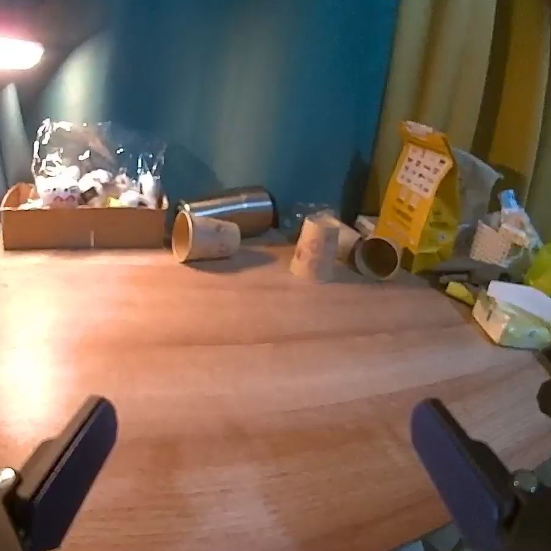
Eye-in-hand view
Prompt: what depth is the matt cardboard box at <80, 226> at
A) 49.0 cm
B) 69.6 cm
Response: A

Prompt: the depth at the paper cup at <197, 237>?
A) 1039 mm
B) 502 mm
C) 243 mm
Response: B

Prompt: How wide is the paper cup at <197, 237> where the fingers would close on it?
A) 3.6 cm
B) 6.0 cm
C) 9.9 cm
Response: B

